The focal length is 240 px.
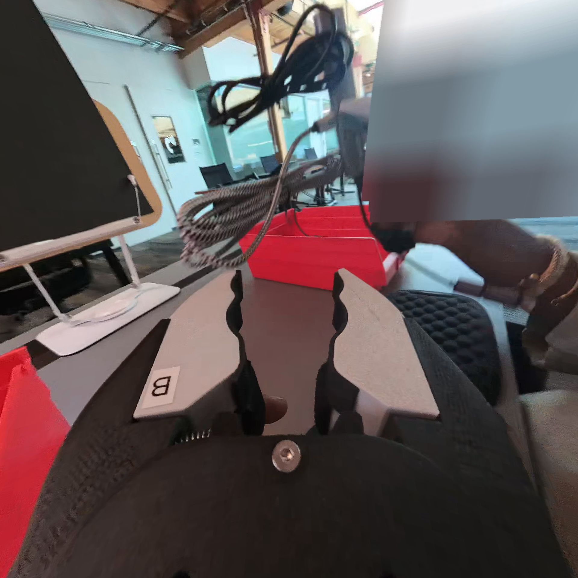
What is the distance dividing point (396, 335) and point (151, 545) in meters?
0.078

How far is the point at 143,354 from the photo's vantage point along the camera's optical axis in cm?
7.7

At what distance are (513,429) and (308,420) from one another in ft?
0.532

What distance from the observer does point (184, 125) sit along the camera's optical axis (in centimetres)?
489.9

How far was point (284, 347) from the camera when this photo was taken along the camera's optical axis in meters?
0.319

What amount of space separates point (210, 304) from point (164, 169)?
565.6 cm

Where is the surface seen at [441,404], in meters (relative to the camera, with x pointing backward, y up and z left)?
(-0.063, -0.030, -0.039)

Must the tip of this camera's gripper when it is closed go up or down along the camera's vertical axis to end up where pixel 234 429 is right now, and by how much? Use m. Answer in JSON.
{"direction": "down", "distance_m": 0.043}

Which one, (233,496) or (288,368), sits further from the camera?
(288,368)

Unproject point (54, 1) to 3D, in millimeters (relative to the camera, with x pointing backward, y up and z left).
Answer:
(-3144, 3730, 3035)

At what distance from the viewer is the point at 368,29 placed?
15.279 feet

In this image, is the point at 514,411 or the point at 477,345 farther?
the point at 477,345

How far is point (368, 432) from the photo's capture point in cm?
6.8

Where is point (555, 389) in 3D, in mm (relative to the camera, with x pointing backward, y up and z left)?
(-218, -90, -239)

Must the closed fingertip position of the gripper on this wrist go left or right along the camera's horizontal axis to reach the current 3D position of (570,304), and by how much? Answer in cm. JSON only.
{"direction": "right", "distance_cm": 25.5}

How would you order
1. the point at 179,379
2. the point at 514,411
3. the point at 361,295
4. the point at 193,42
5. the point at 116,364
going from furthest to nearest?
the point at 193,42, the point at 116,364, the point at 514,411, the point at 361,295, the point at 179,379

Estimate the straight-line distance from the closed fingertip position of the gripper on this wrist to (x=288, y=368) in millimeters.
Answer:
176

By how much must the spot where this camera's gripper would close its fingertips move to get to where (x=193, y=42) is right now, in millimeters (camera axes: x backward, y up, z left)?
(-4229, 4433, 1728)

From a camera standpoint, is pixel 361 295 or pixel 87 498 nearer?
pixel 87 498

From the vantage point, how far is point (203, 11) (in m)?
4.000

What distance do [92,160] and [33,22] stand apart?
0.217 metres

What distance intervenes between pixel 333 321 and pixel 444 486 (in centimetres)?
6.9

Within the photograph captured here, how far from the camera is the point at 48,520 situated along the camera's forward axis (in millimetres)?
44

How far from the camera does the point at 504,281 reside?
0.832ft

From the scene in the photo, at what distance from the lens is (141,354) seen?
77mm

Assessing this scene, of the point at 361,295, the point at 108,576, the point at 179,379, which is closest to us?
the point at 108,576

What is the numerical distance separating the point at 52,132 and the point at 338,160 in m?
0.486
